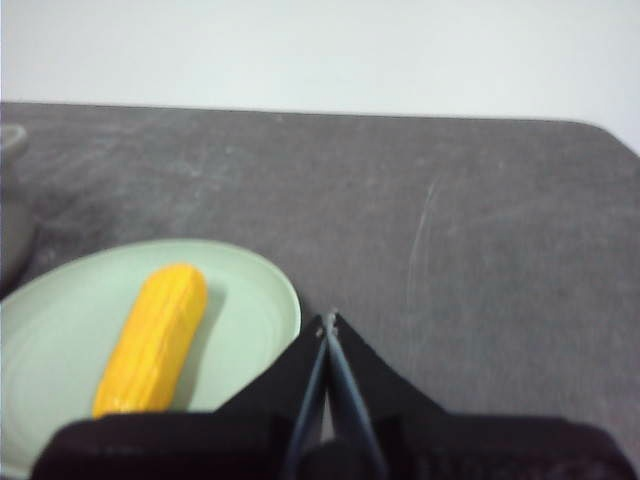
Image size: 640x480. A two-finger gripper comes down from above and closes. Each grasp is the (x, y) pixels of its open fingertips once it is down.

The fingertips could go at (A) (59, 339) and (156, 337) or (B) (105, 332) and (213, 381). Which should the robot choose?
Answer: B

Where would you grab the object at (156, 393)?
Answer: [[107, 349], [211, 350]]

